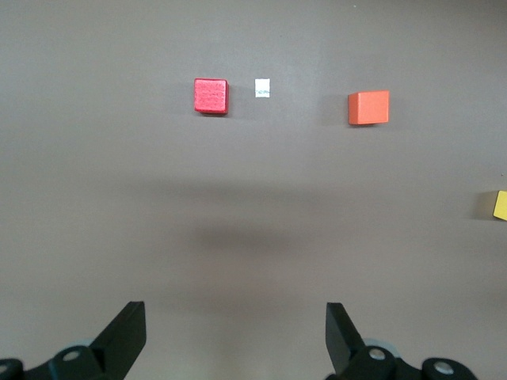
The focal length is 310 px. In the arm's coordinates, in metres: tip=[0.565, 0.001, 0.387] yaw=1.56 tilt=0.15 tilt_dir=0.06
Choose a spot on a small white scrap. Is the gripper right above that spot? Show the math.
Small white scrap: at (264, 89)
Spot straight below the gripper: (247, 176)
Error right in the image ≈ 0.031 m
Error up in the image ≈ 0.148 m
Image right, in the arm's axes = (cos(yaw), sin(yaw)) = (cos(1.56), sin(1.56)) = (0.011, 1.000)
Image up, in the arm's axes = (-sin(yaw), cos(yaw)) = (-1.000, 0.011)
Move = error right · image right + error up · image up = 0.031 · (0.011, 1.000) + 0.148 · (-1.000, 0.011) = (-0.148, 0.033) m
Goal = tip + move = (0.565, 0.001) + (-0.148, 0.033) = (0.417, 0.034) m
Distance to move = √((-0.148)² + 0.033²) = 0.152 m
Lined up (within 0.02 m)? 0.152 ≥ 0.02, so no
